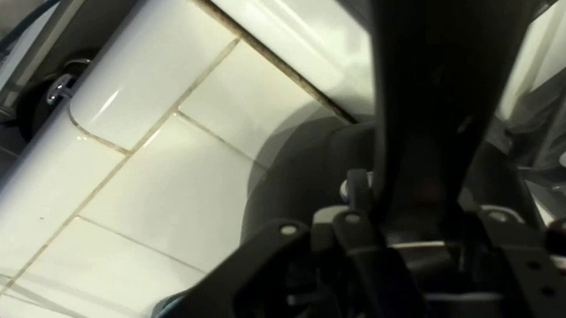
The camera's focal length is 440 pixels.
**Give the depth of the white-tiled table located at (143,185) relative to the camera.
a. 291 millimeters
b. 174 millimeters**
a

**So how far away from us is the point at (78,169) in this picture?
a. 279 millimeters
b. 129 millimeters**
a

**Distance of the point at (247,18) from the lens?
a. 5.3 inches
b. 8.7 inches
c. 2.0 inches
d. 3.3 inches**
b

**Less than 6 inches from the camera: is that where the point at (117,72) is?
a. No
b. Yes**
a

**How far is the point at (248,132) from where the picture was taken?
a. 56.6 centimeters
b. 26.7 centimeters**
b

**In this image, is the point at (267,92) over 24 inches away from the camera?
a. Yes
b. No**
b

